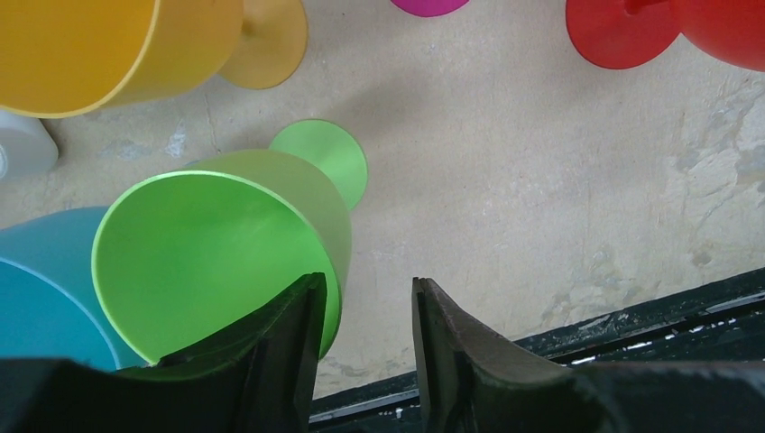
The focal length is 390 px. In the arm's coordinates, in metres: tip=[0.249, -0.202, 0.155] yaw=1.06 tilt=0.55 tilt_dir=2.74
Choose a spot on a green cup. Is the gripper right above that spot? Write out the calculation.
Green cup: at (232, 225)
Where the gripper would land: (388, 195)
Offset right in the image ≈ -0.065 m
Offset up in the image ≈ 0.012 m (measured in the arm's xy plane; from this camera angle, the point appears below the landing spot)
Image right, in the arm's axes = (cos(yaw), sin(yaw)) = (cos(1.06), sin(1.06)) = (0.489, 0.872)
Image up, in the arm's axes = (-sin(yaw), cos(yaw)) = (-0.872, 0.489)
Move = offset right · image right + offset up · image up = -0.065 · (0.489, 0.872) + 0.012 · (-0.872, 0.489) = (-0.042, -0.051) m
Target = tip + move = (0.249, -0.202) + (-0.042, -0.051) = (0.207, -0.253) m
Distance to move = √((-0.042)² + (-0.051)²) = 0.066 m
Lined up (within 0.02 m)? 0.066 ≥ 0.02, so no
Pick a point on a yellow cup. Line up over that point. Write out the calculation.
Yellow cup: at (99, 53)
Where the gripper would land: (388, 195)
Offset right in the image ≈ -0.115 m
Offset up in the image ≈ 0.085 m
Image right, in the arm's axes = (cos(yaw), sin(yaw)) = (cos(1.06), sin(1.06)) = (0.489, 0.872)
Image up, in the arm's axes = (-sin(yaw), cos(yaw)) = (-0.872, 0.489)
Move = offset right · image right + offset up · image up = -0.115 · (0.489, 0.872) + 0.085 · (-0.872, 0.489) = (-0.130, -0.059) m
Target = tip + move = (0.249, -0.202) + (-0.130, -0.059) = (0.119, -0.261) m
Distance to move = √((-0.130)² + (-0.059)²) = 0.143 m
Lined up already (within 0.02 m)? 0.143 ≥ 0.02, so no
